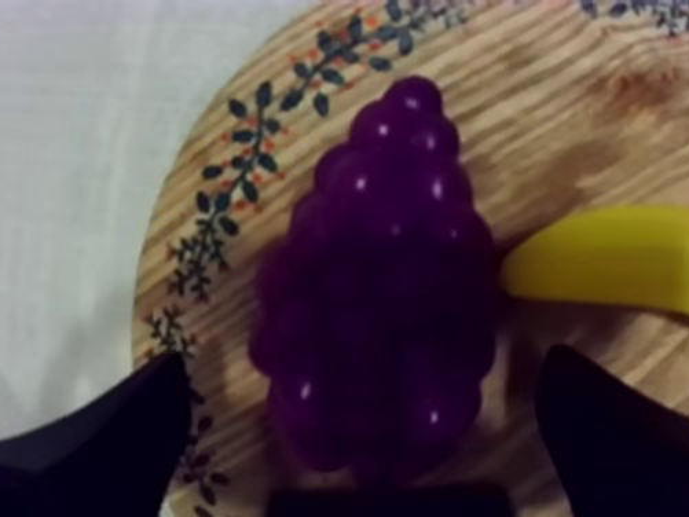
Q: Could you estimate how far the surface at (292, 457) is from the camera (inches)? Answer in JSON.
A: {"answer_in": 7.5}
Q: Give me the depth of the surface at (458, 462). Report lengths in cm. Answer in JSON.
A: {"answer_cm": 18.2}
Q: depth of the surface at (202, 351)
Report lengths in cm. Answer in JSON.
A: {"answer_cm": 19.2}
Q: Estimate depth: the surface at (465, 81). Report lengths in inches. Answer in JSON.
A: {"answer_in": 6.6}
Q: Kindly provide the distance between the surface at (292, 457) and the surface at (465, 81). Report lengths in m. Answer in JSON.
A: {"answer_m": 0.149}
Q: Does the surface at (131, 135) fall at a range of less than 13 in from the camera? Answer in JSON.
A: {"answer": true}
